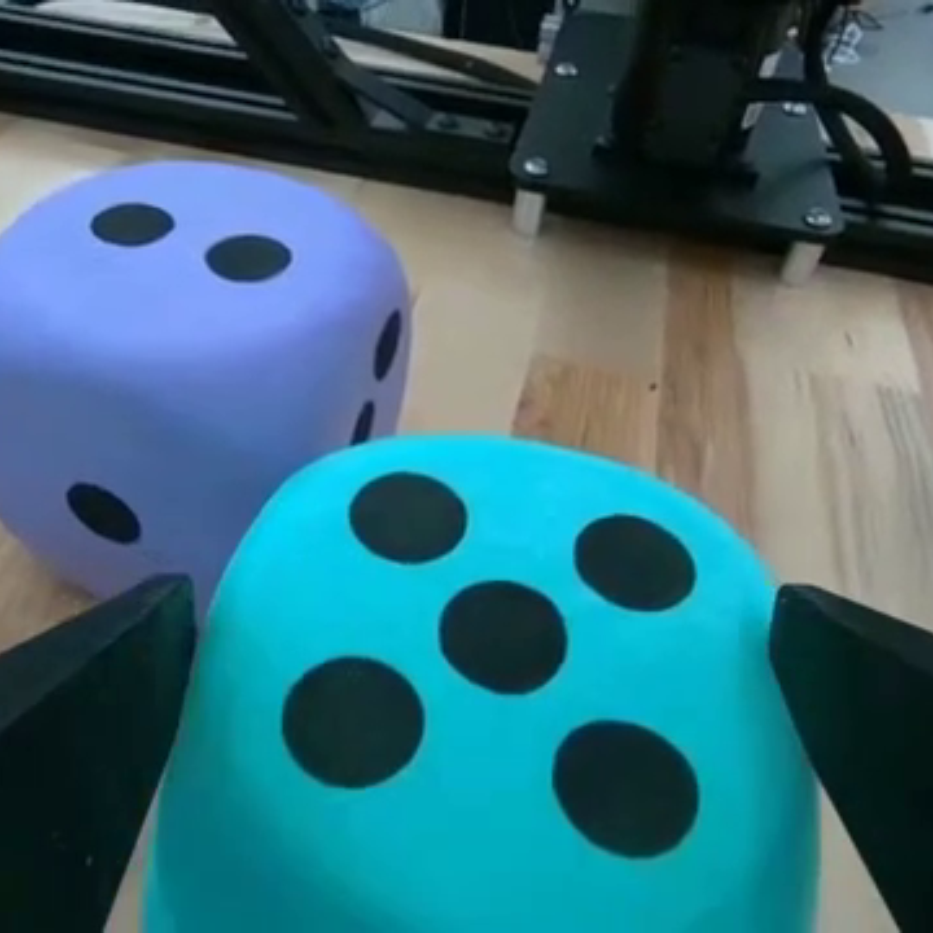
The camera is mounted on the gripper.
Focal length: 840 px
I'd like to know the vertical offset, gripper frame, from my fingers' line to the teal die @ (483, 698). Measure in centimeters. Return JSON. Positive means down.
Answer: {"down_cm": 0.6}
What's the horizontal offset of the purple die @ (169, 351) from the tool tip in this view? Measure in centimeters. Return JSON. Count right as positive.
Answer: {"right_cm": -5.4}
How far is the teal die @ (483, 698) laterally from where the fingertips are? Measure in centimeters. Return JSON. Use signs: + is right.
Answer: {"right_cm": -0.1}
